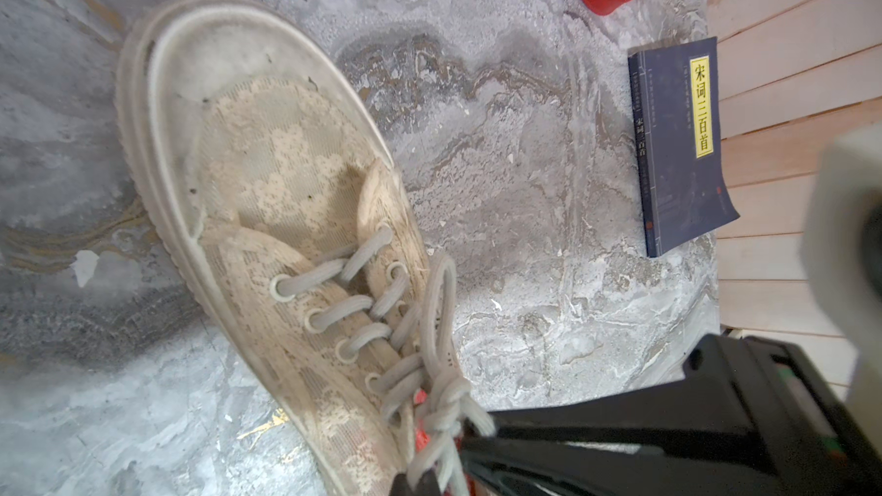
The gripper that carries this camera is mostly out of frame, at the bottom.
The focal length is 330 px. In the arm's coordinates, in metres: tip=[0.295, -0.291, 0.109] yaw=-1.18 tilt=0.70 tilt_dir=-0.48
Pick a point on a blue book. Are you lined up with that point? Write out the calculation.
Blue book: at (673, 74)
Spot straight below the gripper: (367, 439)
Offset right in the picture ≈ 0.342 m
Offset up in the picture ≈ 0.243 m
Picture right, in the arm's axes = (cos(yaw), sin(yaw)) = (cos(-1.18), sin(-1.18)) = (0.381, -0.925)
Picture up, in the arm's axes = (-sin(yaw), cos(yaw)) = (0.925, 0.381)
Move = offset right × picture right + offset up × picture up = 0.342 × (0.381, -0.925) + 0.243 × (0.925, 0.381) = (0.355, -0.224) m
Goal = tip + move = (0.295, -0.291) + (0.355, -0.224) = (0.650, -0.515) m
Distance to move = √(0.355² + (-0.224)²) = 0.420 m
Lined up (within 0.02 m)? 0.420 ≥ 0.02, so no
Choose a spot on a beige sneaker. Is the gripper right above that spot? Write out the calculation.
Beige sneaker: at (261, 162)
Spot straight below the gripper: (367, 439)
Offset right in the picture ≈ -0.031 m
Offset up in the picture ≈ 0.095 m
Picture right, in the arm's axes = (cos(yaw), sin(yaw)) = (cos(-1.18), sin(-1.18)) = (0.381, -0.925)
Picture up, in the arm's axes = (-sin(yaw), cos(yaw)) = (0.925, 0.381)
Move = offset right × picture right + offset up × picture up = -0.031 × (0.381, -0.925) + 0.095 × (0.925, 0.381) = (0.076, 0.065) m
Goal = tip + move = (0.295, -0.291) + (0.076, 0.065) = (0.371, -0.226) m
Distance to move = √(0.076² + 0.065²) = 0.100 m
Lined up (within 0.02 m)? 0.100 ≥ 0.02, so no
